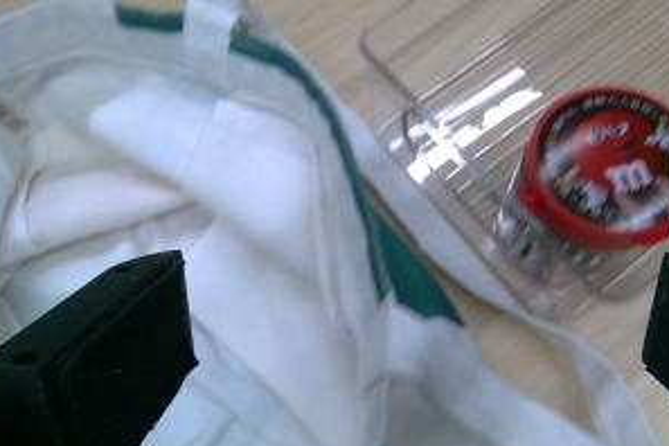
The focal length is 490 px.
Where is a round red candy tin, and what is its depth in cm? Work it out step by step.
Location: (609, 170)
Edges: (574, 243), (648, 96)
Apparent span = sqrt((648 - 574)**2 + (243 - 96)**2) = 165 px
Real span ~ 6.7 cm
Depth = focal length * real span / apparent span = 490 * 6.7 / 165 = 19.9 cm
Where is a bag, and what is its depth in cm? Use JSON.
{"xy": [116, 140], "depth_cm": 24.7}
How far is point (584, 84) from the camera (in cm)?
28.8
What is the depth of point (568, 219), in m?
0.18
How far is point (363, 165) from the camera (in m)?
0.28
